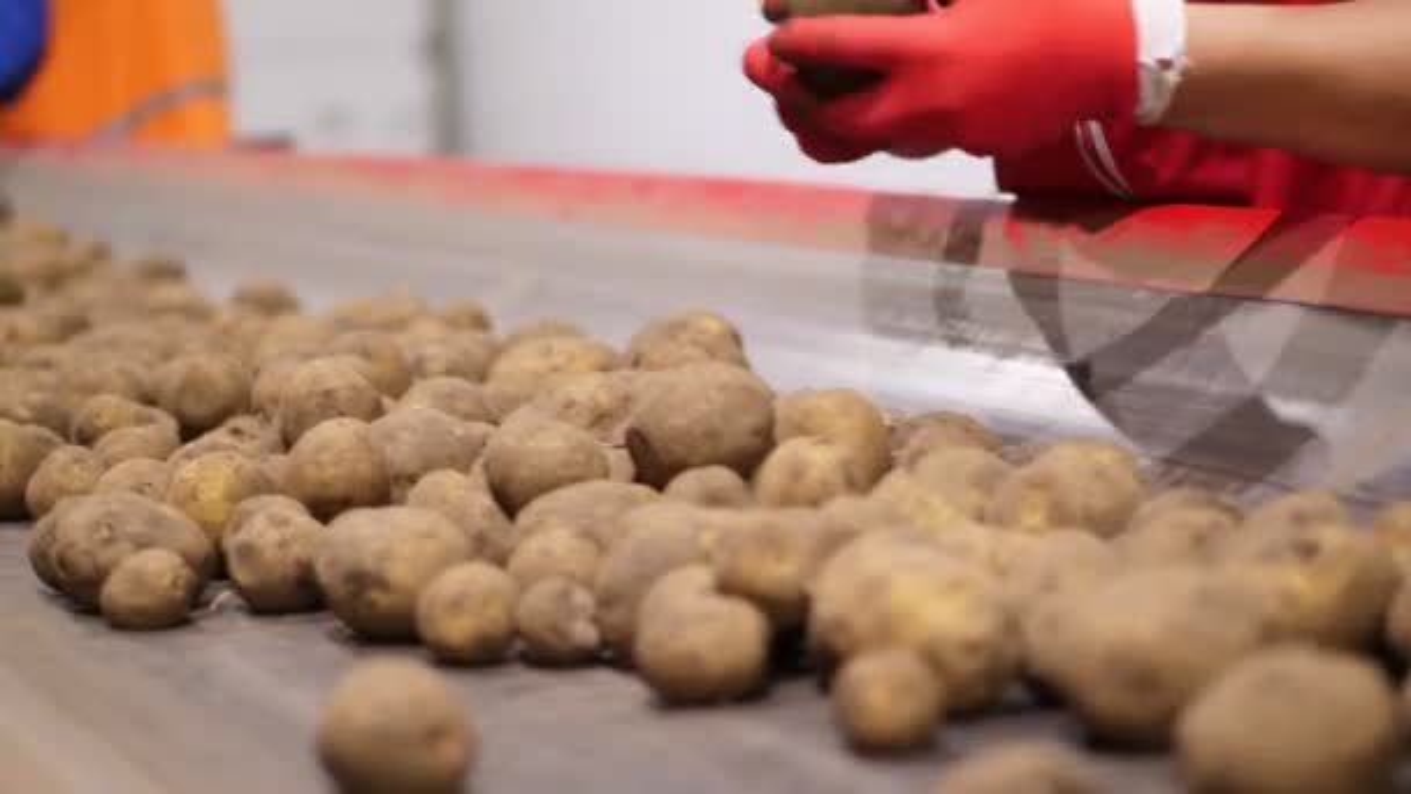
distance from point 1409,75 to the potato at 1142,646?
~39 centimeters.

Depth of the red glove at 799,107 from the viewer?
~132 centimeters.

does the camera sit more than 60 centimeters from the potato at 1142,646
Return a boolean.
True

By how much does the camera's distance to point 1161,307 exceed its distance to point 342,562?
~20 centimeters.

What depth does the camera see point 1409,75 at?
~121 centimeters.

